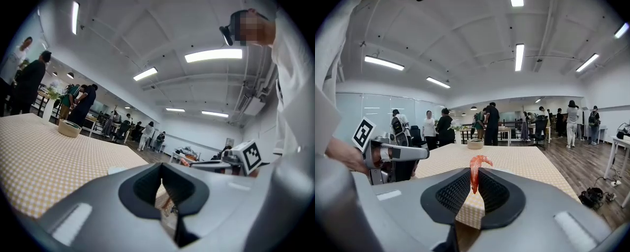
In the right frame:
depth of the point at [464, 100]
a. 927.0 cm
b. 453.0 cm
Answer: b. 453.0 cm
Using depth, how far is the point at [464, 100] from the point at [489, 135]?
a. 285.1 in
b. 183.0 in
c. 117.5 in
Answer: c. 117.5 in
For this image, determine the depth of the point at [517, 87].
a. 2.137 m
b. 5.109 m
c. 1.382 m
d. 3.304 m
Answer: d. 3.304 m
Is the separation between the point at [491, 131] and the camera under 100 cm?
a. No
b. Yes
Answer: a. No
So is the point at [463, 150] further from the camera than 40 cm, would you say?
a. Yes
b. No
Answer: a. Yes
